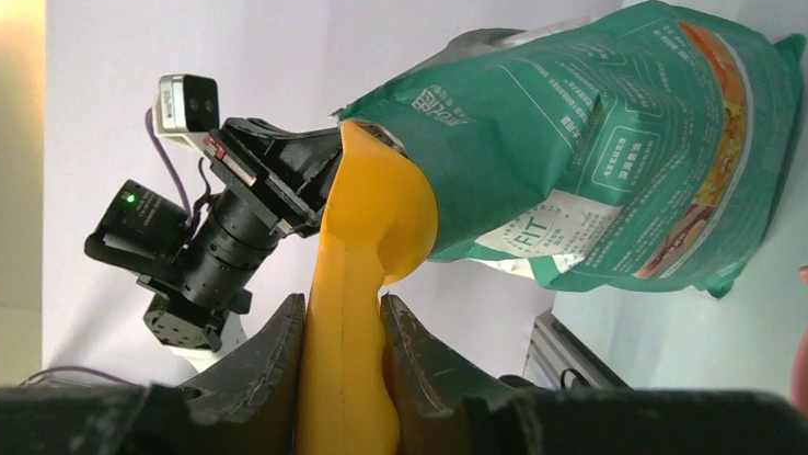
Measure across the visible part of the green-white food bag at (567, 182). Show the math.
True span ≈ 15.8 cm
Edges: (564, 290), (573, 28)
Span in pixels = √((573 − 564)² + (290 − 28)²) = 262 px
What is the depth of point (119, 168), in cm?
83.3
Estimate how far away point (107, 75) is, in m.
0.805
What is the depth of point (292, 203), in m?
0.335
